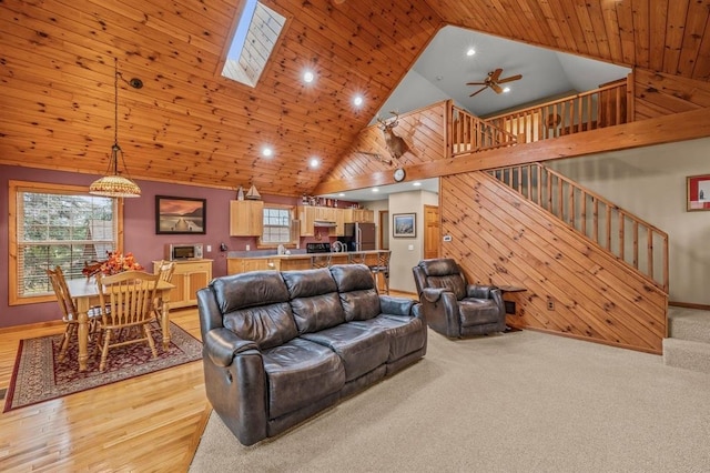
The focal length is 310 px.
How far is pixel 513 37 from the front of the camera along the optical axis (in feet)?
14.6

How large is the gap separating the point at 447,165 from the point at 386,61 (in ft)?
7.17

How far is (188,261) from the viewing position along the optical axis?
5941mm

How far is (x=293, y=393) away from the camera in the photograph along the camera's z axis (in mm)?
2105

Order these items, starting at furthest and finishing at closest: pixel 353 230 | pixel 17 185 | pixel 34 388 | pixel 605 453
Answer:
1. pixel 353 230
2. pixel 17 185
3. pixel 34 388
4. pixel 605 453

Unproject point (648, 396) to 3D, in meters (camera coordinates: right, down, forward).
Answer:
(2.50, 1.36, 2.67)

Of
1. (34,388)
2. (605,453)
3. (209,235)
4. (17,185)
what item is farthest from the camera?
(209,235)

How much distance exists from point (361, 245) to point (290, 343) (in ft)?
18.5

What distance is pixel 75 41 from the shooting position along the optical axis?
11.9 feet

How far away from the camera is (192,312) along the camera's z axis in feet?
19.0

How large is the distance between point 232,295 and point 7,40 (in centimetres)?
385

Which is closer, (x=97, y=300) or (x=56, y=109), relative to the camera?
(x=97, y=300)

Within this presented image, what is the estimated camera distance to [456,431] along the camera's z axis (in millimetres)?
2195

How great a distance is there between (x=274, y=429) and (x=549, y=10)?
4986 mm

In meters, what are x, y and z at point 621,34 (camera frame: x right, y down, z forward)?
(2.97, -2.24, 3.50)

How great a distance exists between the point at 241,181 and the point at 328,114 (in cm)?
246

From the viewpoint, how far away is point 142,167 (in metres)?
5.66

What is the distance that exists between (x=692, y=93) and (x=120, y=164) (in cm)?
818

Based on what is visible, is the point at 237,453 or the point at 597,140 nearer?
the point at 237,453

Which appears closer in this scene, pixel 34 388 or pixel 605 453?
pixel 605 453

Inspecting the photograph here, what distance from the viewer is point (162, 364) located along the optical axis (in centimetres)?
340

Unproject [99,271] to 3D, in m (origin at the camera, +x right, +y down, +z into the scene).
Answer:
(-3.09, 0.42, 3.80)

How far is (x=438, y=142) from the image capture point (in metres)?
5.82
